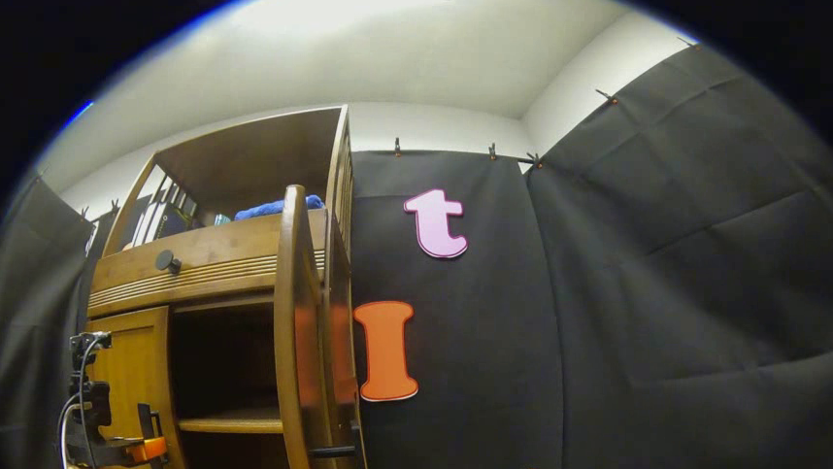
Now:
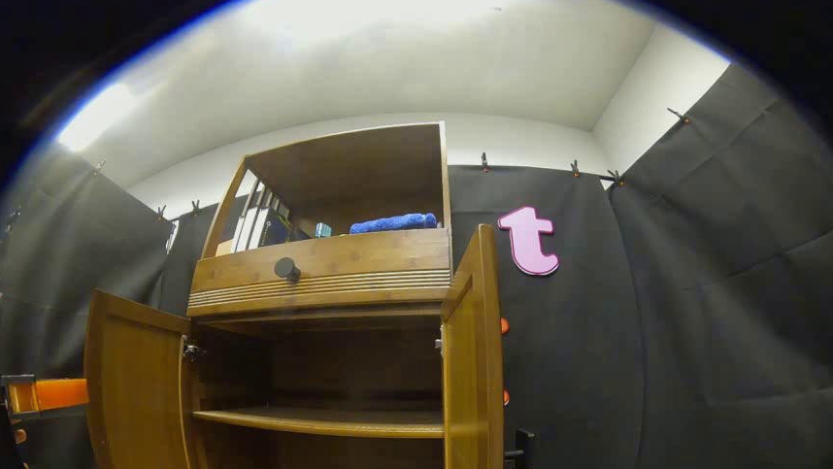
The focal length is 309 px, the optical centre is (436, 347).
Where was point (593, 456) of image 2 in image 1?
[515, 443]
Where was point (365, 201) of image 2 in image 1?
[269, 190]
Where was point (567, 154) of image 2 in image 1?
[488, 139]
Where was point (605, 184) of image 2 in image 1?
[523, 167]
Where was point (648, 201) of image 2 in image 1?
[566, 181]
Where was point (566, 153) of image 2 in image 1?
[488, 139]
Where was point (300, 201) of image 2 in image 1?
[207, 194]
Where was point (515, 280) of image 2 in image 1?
[419, 263]
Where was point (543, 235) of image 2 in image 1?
[451, 217]
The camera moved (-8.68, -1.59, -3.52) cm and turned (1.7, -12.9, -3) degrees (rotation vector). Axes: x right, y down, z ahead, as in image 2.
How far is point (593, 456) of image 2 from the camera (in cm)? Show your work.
Match in image 1: (515, 443)
Lens distortion: too large to triangulate
Depth by eye ~ 89.2 cm
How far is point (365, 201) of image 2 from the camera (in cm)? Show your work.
Match in image 1: (269, 190)
Lens distortion: too large to triangulate
Depth by eye ~ 97.7 cm
